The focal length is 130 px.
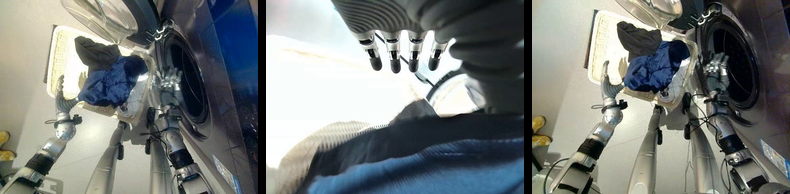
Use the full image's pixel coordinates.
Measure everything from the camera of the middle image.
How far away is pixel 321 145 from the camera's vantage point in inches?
5.21

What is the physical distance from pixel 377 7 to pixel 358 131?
0.433 feet

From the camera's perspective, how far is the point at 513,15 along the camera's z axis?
4.2 centimetres

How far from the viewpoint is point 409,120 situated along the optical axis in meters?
0.13

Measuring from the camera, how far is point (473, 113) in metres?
0.13

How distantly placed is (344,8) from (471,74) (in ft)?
0.25

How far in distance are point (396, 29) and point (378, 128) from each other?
0.330ft

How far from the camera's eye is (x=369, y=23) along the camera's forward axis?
0.215ft

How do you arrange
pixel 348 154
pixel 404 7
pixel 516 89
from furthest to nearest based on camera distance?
pixel 348 154 → pixel 516 89 → pixel 404 7

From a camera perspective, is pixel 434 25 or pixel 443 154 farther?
pixel 443 154

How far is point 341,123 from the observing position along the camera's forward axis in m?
0.17

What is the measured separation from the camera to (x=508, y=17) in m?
0.04

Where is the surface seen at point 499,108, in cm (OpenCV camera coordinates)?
(9.3, 0.4, 11.6)

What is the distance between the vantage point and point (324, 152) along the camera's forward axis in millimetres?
125

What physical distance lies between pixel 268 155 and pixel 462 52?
0.20m

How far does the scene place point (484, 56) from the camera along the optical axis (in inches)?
2.34

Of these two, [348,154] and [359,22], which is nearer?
[359,22]

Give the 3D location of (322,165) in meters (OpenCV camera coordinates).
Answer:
(-0.069, 0.056, 0.115)

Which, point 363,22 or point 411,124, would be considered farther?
point 411,124

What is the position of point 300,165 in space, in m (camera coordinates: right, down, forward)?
(-0.091, 0.057, 0.117)

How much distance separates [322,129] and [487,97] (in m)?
0.18

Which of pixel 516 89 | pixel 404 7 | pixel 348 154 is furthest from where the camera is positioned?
pixel 348 154
